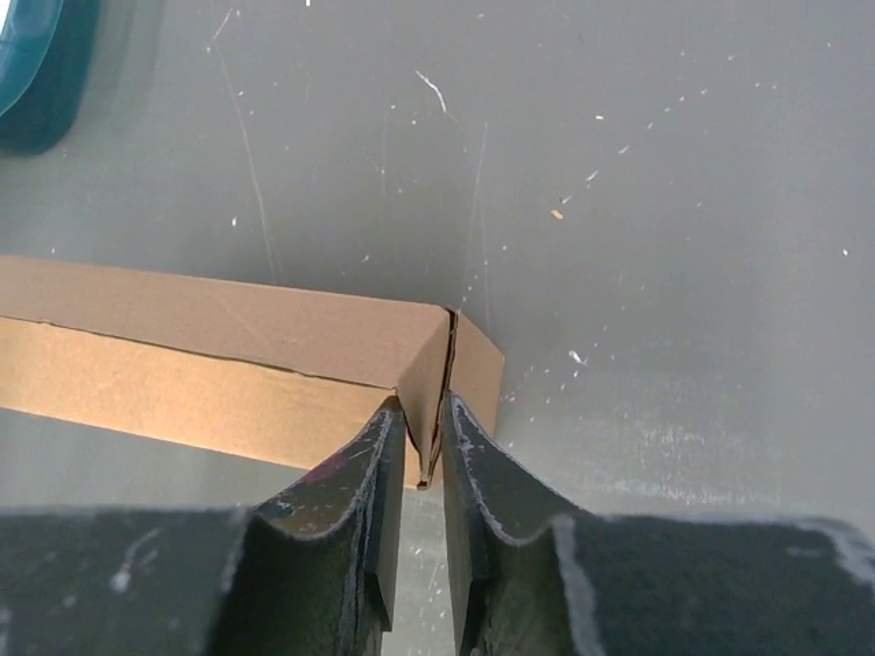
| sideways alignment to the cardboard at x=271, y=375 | left by 5 centimetres |
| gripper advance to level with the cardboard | 2 centimetres |
